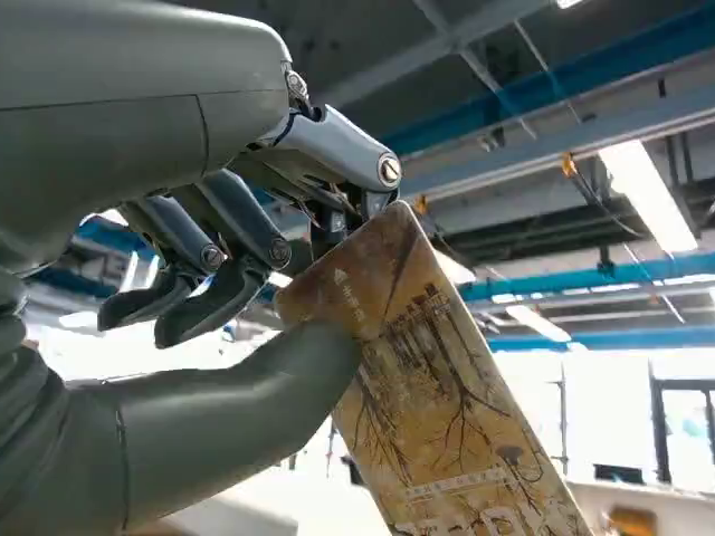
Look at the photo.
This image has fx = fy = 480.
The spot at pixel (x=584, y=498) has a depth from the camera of 238.8 centimeters.
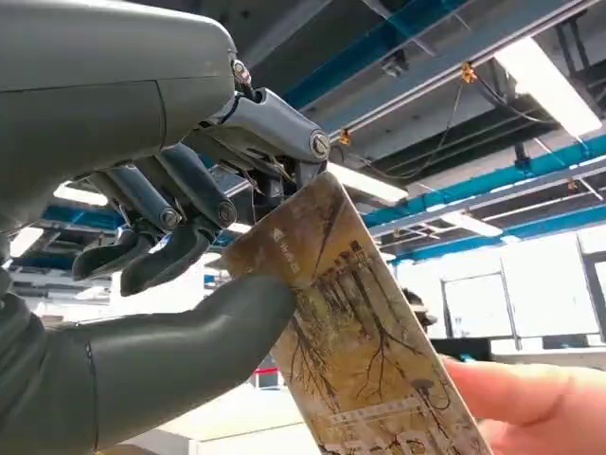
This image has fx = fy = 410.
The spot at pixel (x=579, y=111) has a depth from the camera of 265.6 centimeters.
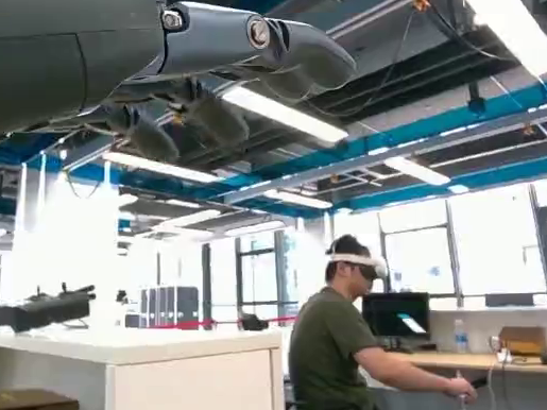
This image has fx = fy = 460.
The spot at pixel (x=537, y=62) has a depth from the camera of 293.0 centimeters.
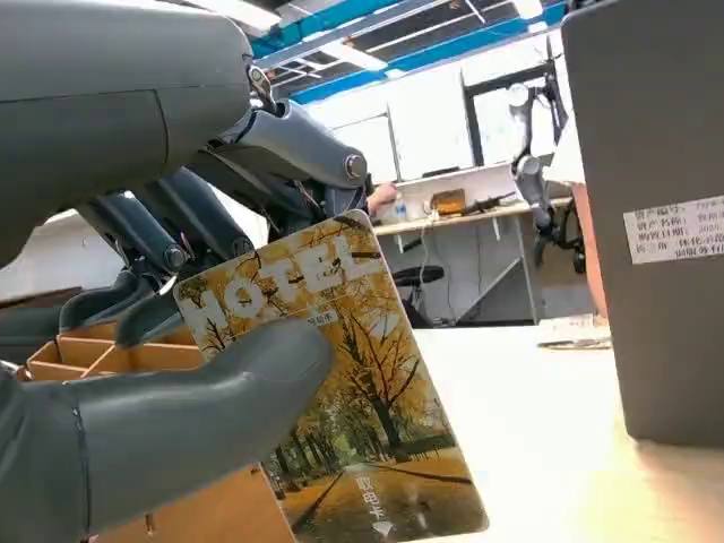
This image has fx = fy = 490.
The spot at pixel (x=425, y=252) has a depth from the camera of 275.2 centimeters.
